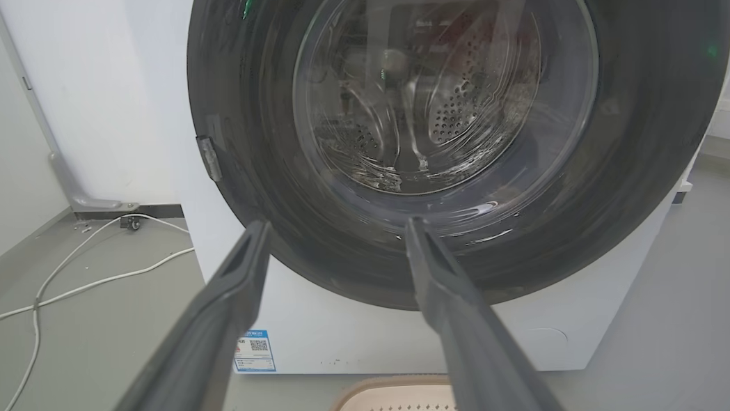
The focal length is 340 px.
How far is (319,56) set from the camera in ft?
1.141

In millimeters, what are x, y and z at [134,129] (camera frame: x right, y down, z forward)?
(-668, -219, 950)

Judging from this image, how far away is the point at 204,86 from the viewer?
0.314 metres

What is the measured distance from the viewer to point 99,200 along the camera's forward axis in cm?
105.7

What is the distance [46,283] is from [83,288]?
12.0 cm

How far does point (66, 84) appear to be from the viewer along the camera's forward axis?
882 mm

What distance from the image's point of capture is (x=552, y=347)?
56.0cm

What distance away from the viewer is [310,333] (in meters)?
0.530

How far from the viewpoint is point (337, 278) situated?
0.421 meters

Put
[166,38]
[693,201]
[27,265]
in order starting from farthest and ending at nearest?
[693,201], [27,265], [166,38]

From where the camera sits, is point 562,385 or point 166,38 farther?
point 562,385

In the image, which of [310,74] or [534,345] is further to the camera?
[534,345]

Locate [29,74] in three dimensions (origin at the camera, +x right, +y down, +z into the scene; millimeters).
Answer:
(-931, -365, 866)

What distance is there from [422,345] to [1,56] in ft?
4.031

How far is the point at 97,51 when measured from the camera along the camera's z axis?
2.768 feet

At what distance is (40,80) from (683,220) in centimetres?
189.9

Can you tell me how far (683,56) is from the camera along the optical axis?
29.7 centimetres

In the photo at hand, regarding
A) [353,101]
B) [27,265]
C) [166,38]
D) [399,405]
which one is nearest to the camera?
[166,38]

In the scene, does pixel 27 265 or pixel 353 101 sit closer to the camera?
pixel 353 101

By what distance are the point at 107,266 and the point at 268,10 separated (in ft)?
3.069

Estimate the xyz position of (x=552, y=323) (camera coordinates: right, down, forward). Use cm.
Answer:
(28.5, 18.0, 53.0)

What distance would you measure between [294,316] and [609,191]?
1.408ft

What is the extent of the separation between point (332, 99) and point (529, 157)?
241 millimetres
